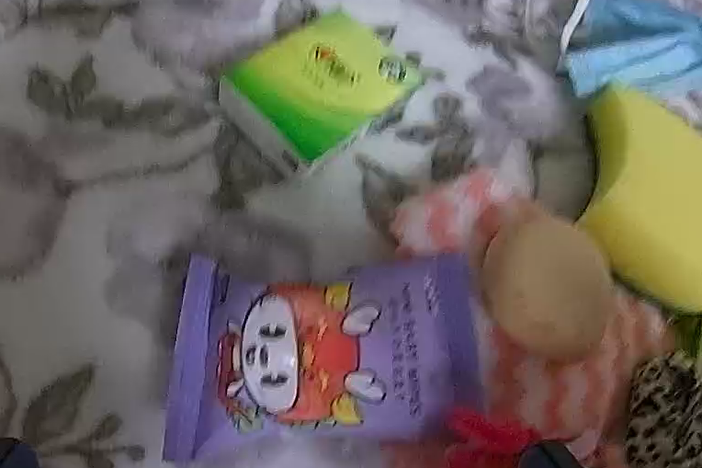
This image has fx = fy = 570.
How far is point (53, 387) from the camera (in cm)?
17.5
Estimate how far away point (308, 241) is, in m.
0.201
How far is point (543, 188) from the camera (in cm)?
22.1
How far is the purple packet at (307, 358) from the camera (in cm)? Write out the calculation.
Real span: about 9.6 cm
Endpoints: (174, 358), (478, 358)
Span in the image = 478 - 174 = 304 px
Distance = focal length * real span / span in the image = 570 * 9.6 / 304 = 18.0 cm
